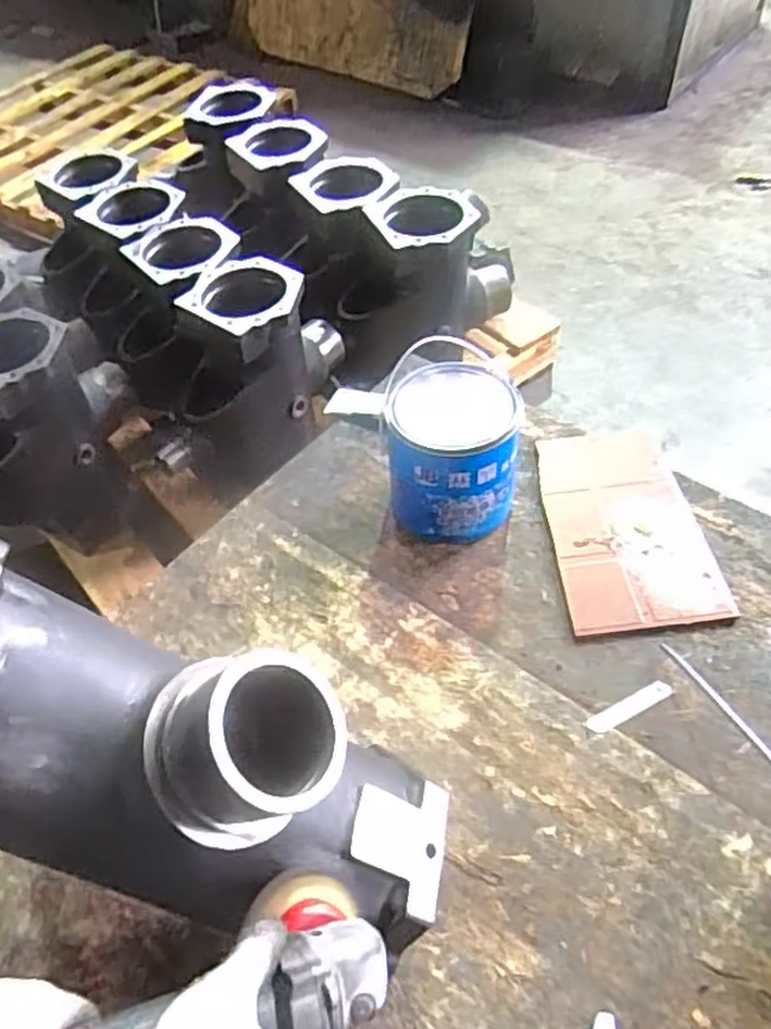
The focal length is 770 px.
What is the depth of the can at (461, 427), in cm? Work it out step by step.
Edge pixels: (451, 336), (451, 544)
True span ≈ 25.0 cm
Apparent span = 544 - 336 = 208 px
Depth = focal length · true span / apparent span = 770 · 25.0 / 208 = 92.5 cm
